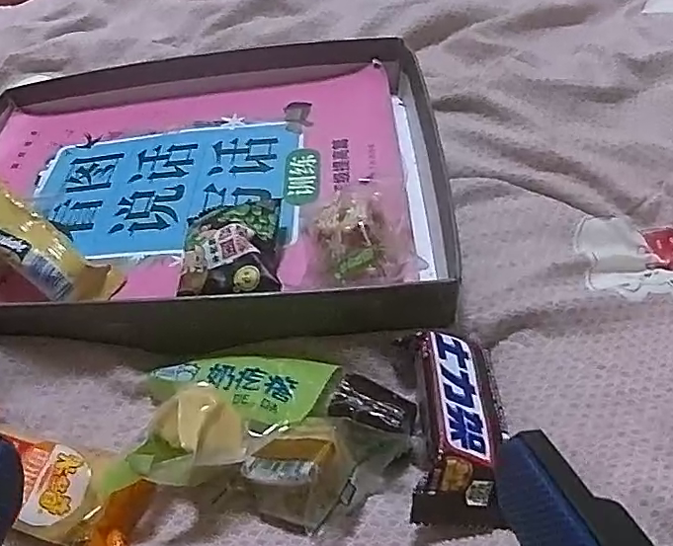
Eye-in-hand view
Is the spot at pixel (x=672, y=78) more remote from the camera than the spot at pixel (x=147, y=52)?
no

Does the spot at pixel (x=555, y=509) or the spot at pixel (x=270, y=418) sit farther from the camera?
the spot at pixel (x=270, y=418)

Does the spot at pixel (x=499, y=52) lie farther from the camera than the spot at pixel (x=561, y=426)?
yes

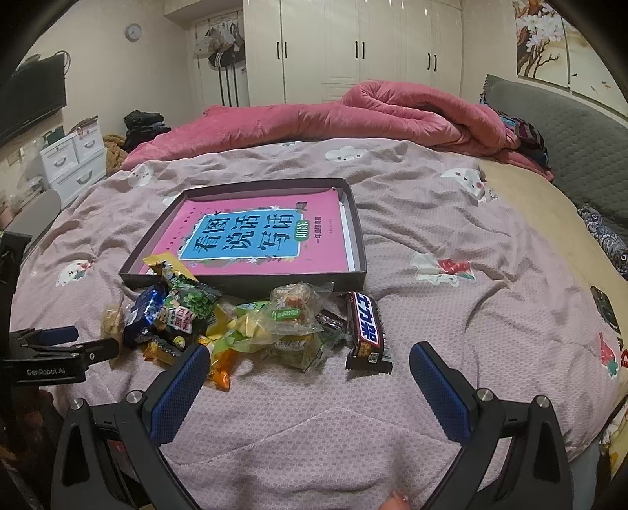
Is the spot at pixel (x=254, y=196) more remote from the camera than the spot at pixel (x=339, y=375)?
yes

Does the spot at pixel (x=246, y=170) or the spot at pixel (x=283, y=412) sit farther from the camera?
the spot at pixel (x=246, y=170)

Does the spot at pixel (x=305, y=206) lie farther from the camera than the spot at pixel (x=156, y=124)?
no

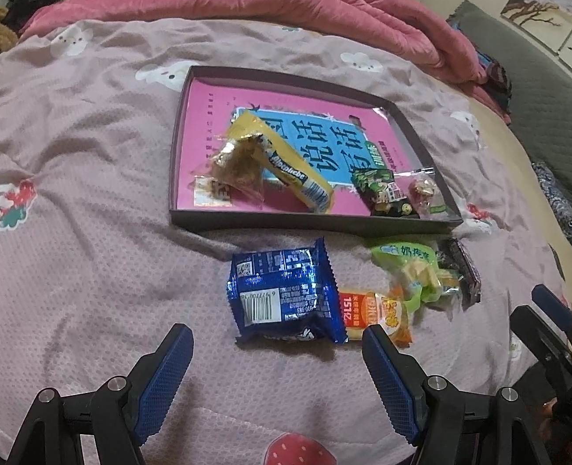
Is the spot at pixel (x=122, y=328) more remote from the camera than the spot at pixel (x=490, y=157)?
no

Does the spot at pixel (x=436, y=124) or the spot at pixel (x=147, y=348) sit farther from the camera?
the spot at pixel (x=436, y=124)

Does the spot at pixel (x=486, y=205) lie farther from the camera than the spot at pixel (x=88, y=92)?
yes

